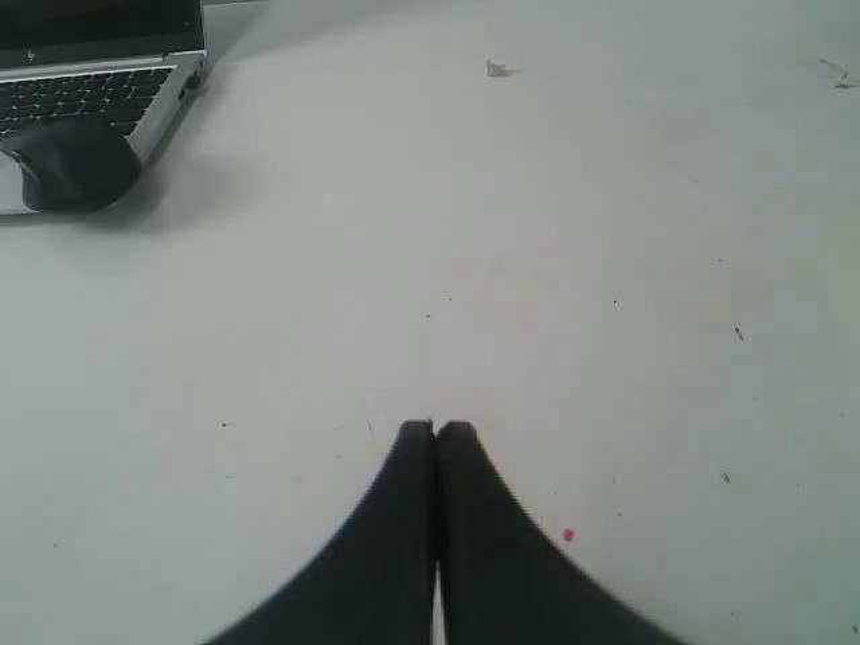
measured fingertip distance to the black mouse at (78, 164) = 342 mm.
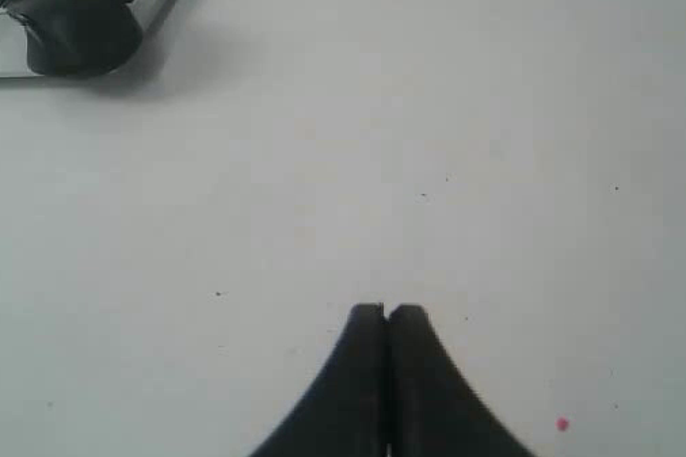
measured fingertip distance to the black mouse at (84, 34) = 337 mm.
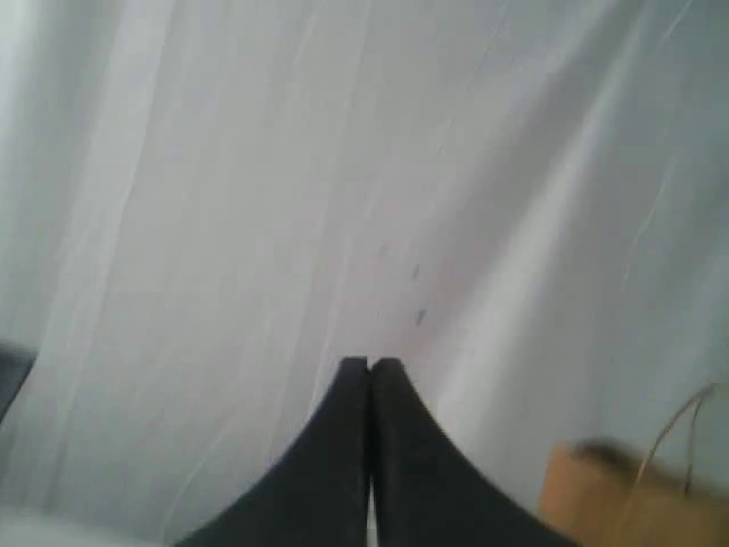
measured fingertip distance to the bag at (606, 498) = 389 mm.
